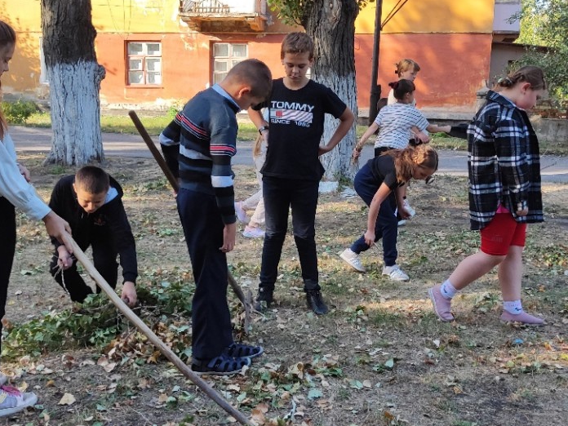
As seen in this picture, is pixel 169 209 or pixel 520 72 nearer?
pixel 520 72

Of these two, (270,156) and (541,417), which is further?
(270,156)

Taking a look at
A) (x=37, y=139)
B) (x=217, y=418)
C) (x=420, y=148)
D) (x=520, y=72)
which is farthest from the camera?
(x=37, y=139)

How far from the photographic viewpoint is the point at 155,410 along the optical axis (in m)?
3.59

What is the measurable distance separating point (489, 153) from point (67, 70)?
28.5ft

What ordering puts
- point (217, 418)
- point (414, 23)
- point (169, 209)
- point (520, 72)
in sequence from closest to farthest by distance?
point (217, 418), point (520, 72), point (169, 209), point (414, 23)

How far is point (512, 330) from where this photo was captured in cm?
482

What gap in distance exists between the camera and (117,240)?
4300mm

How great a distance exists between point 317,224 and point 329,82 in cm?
224

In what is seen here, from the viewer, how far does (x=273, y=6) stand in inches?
375

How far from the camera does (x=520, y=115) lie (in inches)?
175

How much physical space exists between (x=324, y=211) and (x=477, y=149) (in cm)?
441

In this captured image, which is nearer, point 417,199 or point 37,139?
point 417,199

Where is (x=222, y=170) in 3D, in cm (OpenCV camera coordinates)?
(-32, -22, 357)

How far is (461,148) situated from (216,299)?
1476 cm

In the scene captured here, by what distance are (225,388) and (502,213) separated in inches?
84.7

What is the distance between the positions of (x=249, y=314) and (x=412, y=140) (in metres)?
2.49

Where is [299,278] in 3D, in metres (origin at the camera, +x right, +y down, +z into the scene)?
(0.14, 0.58, 5.94)

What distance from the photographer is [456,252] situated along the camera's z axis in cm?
688

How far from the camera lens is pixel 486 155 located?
4472mm

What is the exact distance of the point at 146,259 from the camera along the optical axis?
21.8 ft

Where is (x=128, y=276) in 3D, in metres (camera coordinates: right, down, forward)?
(-0.97, 0.40, 4.29)

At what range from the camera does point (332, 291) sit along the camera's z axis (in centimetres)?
563
